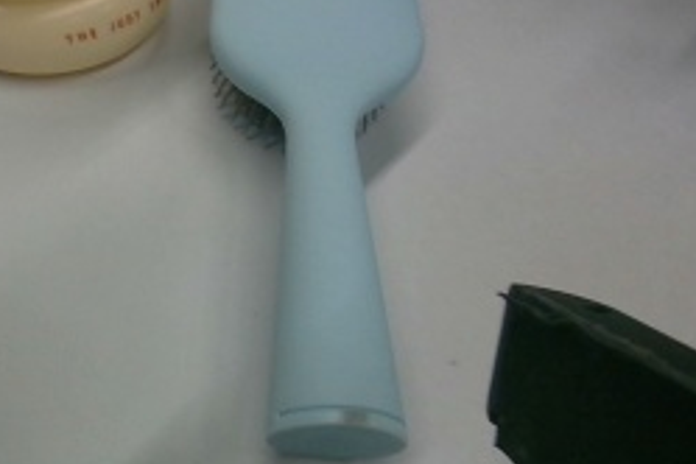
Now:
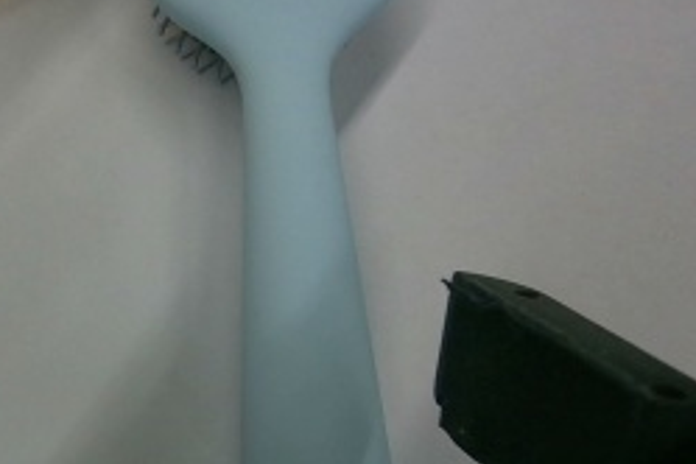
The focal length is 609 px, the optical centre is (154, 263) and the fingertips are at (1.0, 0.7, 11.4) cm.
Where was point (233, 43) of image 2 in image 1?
[278, 96]
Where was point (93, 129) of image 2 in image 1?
[158, 168]
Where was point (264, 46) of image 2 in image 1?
[303, 99]
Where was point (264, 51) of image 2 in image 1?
[303, 104]
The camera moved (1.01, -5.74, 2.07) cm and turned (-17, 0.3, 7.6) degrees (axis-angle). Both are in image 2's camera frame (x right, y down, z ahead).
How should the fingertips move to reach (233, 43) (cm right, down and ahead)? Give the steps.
Same point in image 1: (278, 96)
Lens distortion: small
Corrected for the turn = (278, 96) rotated by (17, -0.3, -7.6) degrees = (253, -140)
Shift in y = -140 - 43 = -183 px
Pixels from centre = -140 - 263 = -403 px
Depth = (focal length * move down - pixels from centre * move ahead) / shift = (609 * (-5.74) - (-403) * 2.07) / (-183) = (-3495.66 - (-834.21)) / (-183) = -2661.45 / (-183) = 14.5 cm
Right of the camera = (x - centre x) * depth / focal length = (233 - 154) * 14.5 / 609 = 1.9 cm
Down from the camera = (y - centre y) * depth / focal length = (43 - 263) * 14.5 / 609 = -5.2 cm
From the fingertips = (right, down, depth) - fingertips = (1.9, -5.2, 14.5) - (1.0, 0.7, 11.4) = (0.9, -5.9, 3.1) cm
Is that point where the fingertips would close? no
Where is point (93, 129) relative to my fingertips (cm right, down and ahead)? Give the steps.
Same point in image 1: (158, 168)
Lens distortion: small
Corrected for the turn = (158, 168) rotated by (17, -0.3, -7.6) degrees = (128, -31)
Shift in y = -31 - 129 = -160 px
Pixels from centre = -31 - 263 = -294 px
Depth = (focal length * move down - pixels from centre * move ahead) / shift = (609 * (-5.74) - (-294) * 2.07) / (-160) = (-3495.66 - (-608.58)) / (-160) = -2887.08 / (-160) = 18.0 cm
Right of the camera = (x - centre x) * depth / focal length = (93 - 154) * 18.0 / 609 = -1.8 cm
Down from the camera = (y - centre y) * depth / focal length = (129 - 263) * 18.0 / 609 = -4.0 cm
From the fingertips = (right, down, depth) - fingertips = (-1.8, -4.0, 18.0) - (1.0, 0.7, 11.4) = (-2.8, -4.7, 6.6) cm
Is that point where the fingertips would close? no
